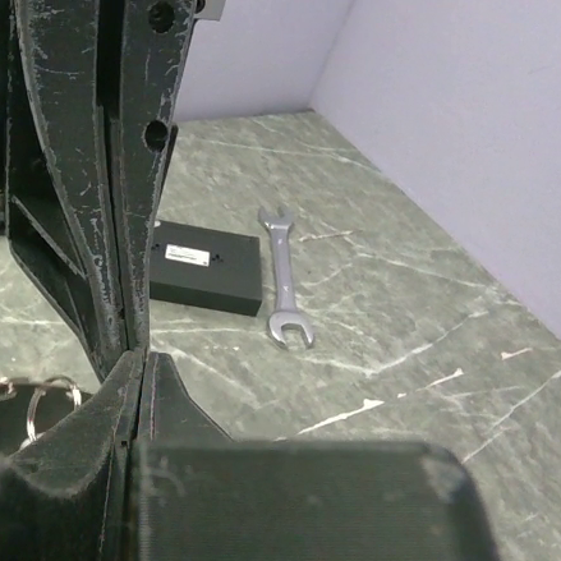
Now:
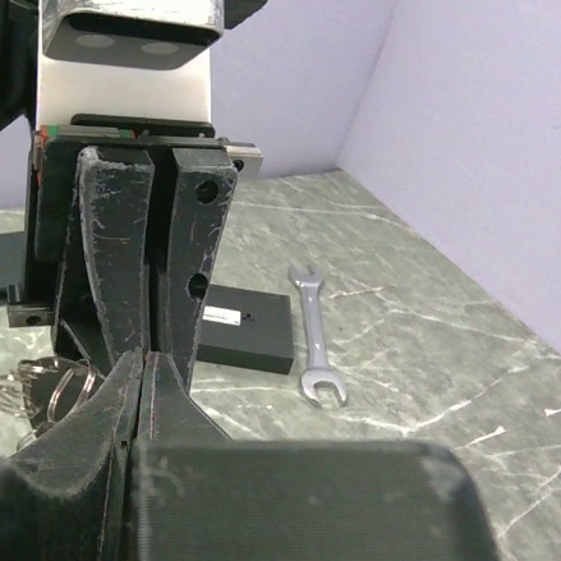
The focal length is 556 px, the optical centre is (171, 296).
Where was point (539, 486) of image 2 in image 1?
[492, 425]
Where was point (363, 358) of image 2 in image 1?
[330, 301]
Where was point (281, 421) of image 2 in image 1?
[248, 362]
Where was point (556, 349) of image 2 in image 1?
[515, 295]
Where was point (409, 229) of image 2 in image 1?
[380, 173]
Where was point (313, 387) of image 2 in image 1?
[280, 329]
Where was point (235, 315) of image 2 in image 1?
[204, 255]
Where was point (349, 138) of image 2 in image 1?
[323, 78]
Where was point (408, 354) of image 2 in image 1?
[374, 298]
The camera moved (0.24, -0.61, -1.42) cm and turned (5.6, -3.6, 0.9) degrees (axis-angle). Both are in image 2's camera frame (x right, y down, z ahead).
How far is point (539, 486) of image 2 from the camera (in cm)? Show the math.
Same point in image 1: (492, 425)
Lens distortion: too large to triangulate
Depth by eye ≈ 50.9 cm
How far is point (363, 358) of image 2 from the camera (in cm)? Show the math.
Same point in image 1: (330, 301)
Lens distortion: small
With the camera's turn undone = (330, 301) rotated by (-5.6, 3.6, -0.9) degrees = (370, 353)
Parallax in x = 370 − 363 = 7 px, too small to triangulate
Depth by eye ≈ 60.9 cm
